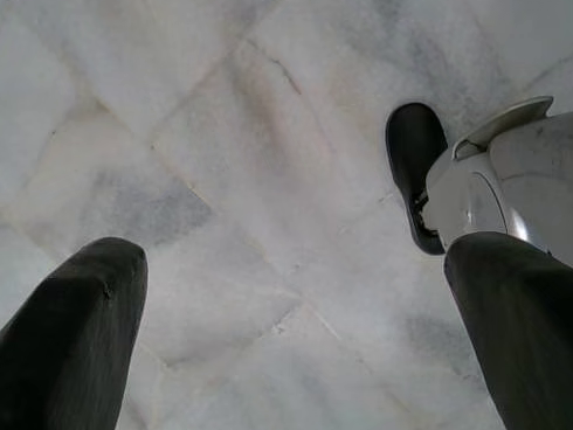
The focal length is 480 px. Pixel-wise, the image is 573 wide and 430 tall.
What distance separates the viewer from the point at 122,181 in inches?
26.27

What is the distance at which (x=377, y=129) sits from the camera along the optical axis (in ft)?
1.99

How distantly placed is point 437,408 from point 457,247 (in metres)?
0.67

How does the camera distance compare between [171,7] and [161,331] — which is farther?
[161,331]

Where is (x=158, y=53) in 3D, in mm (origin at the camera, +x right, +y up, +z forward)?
(-168, 212, 617)

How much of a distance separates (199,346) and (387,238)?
1.066ft

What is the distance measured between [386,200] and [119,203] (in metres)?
0.38

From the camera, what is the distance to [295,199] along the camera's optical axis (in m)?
0.64

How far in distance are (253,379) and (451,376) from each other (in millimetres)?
287

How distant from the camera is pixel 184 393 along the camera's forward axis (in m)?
0.74

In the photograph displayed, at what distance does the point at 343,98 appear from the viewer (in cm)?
60.2

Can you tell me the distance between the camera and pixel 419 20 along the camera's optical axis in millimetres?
569

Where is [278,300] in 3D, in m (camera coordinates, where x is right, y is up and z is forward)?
(-0.011, -0.124, 0.678)

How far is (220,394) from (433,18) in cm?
60.3

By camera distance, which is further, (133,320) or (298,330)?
(298,330)

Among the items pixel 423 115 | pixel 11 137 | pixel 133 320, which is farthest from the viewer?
pixel 11 137

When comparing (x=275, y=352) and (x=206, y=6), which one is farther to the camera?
(x=275, y=352)

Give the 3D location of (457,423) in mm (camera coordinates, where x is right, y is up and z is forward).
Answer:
(247, -302, 684)

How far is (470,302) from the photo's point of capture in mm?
93

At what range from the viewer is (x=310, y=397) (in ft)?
2.32

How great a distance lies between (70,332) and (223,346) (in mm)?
675

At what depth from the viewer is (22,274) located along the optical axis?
2.394ft

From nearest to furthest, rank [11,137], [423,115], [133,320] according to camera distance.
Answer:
[133,320]
[423,115]
[11,137]
